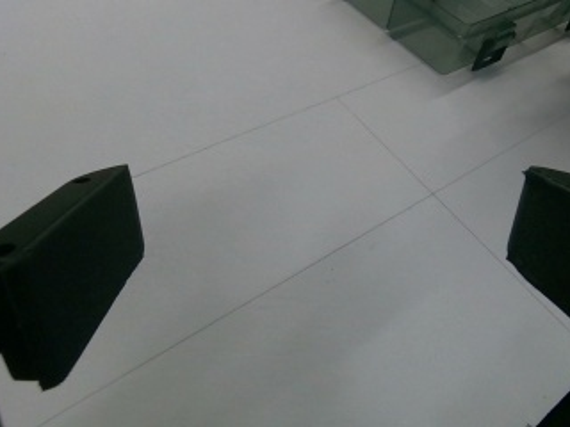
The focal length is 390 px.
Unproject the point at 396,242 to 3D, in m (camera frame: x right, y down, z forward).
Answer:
(0.058, 0.015, 0.198)

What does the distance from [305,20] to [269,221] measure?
19.2cm

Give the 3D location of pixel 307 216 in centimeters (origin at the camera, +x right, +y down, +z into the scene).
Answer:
(1.2, 0.1, 20.4)

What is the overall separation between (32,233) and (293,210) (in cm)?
14.8

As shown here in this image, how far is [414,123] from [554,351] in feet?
0.491

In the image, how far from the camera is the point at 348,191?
215 millimetres

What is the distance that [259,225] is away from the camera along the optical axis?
0.199 metres

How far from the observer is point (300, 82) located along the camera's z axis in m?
0.264

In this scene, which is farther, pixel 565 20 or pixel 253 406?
pixel 565 20

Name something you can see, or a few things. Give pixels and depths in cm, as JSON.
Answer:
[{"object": "box", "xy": [458, 36], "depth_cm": 24.8}]

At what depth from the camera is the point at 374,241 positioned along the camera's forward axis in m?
0.198

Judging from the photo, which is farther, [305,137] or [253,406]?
[305,137]

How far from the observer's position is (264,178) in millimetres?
216

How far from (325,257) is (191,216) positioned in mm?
71

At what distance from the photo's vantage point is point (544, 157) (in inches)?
9.40

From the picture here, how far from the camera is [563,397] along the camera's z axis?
15.6cm

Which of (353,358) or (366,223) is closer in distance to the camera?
(353,358)

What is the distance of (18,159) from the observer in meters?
0.212
